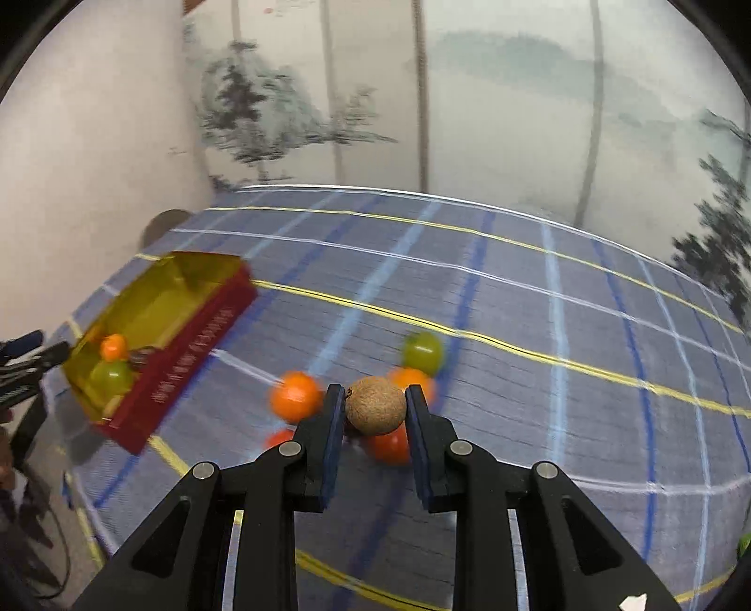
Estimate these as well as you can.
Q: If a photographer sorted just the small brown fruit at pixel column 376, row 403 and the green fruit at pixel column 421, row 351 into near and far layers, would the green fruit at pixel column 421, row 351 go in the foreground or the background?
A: the background
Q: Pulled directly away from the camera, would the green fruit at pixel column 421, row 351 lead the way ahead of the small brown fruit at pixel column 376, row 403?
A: yes
